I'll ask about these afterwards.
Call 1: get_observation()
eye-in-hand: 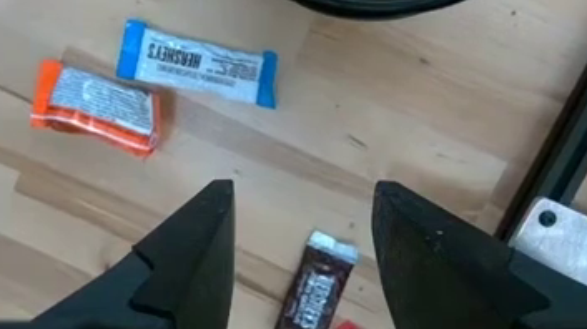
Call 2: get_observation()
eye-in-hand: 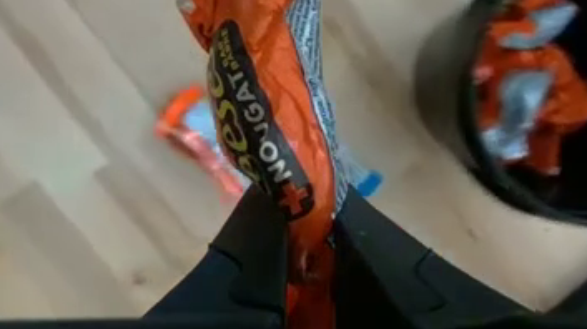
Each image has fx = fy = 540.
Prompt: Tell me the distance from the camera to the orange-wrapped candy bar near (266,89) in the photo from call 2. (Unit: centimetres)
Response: 9.1 centimetres

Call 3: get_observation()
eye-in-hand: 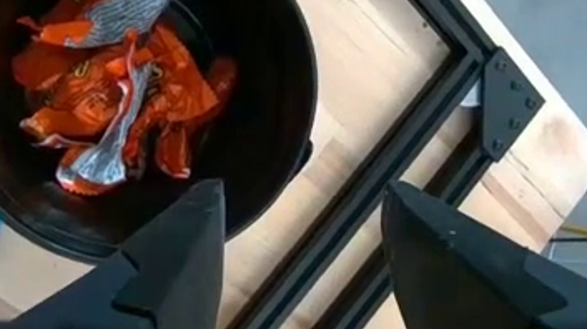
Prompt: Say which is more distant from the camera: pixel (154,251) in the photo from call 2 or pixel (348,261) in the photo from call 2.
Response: pixel (154,251) in the photo from call 2

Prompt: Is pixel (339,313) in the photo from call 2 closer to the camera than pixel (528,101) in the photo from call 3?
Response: yes

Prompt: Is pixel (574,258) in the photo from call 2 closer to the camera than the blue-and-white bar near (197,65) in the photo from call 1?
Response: no

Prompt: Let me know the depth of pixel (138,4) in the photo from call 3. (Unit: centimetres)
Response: 26.2 centimetres

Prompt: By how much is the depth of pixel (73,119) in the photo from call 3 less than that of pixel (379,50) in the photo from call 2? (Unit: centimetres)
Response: 11.9 centimetres

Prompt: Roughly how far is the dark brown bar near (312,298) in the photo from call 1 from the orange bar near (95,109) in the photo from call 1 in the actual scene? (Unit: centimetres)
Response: 17.1 centimetres

